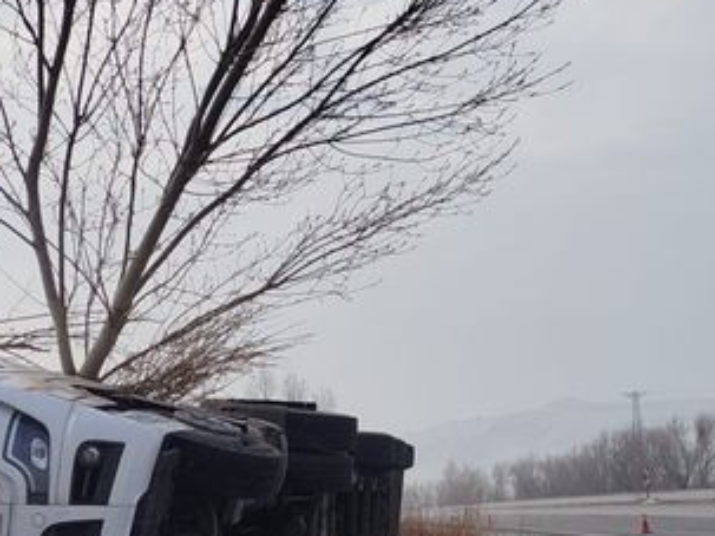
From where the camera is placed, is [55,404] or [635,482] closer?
[55,404]

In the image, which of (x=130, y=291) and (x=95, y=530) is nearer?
(x=95, y=530)

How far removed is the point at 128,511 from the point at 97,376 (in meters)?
4.93

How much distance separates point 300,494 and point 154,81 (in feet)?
11.8

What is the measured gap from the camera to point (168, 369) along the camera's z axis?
10.2 m

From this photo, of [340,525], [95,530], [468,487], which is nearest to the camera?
[95,530]

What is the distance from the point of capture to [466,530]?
15736mm

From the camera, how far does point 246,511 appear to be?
19.9ft

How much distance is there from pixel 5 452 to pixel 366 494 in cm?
549

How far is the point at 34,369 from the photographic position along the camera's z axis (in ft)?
18.7

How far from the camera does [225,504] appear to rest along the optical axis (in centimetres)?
531

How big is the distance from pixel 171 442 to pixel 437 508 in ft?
51.6

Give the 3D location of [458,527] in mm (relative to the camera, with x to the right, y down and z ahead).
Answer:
(1209, 3089, 15846)

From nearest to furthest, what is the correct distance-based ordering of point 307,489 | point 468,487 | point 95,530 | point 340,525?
point 95,530
point 307,489
point 340,525
point 468,487

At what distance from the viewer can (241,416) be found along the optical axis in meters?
6.53

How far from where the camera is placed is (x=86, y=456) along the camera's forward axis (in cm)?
462

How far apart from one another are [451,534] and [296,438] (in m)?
8.53

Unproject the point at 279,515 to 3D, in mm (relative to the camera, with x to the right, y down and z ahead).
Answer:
(-401, 1279, 6893)

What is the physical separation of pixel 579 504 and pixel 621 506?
5.82 metres

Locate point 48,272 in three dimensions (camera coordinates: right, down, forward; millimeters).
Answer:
(-2180, 33, 9433)

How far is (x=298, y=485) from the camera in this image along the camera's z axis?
22.6ft

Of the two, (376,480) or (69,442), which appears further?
(376,480)

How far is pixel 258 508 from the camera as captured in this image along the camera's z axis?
6280mm
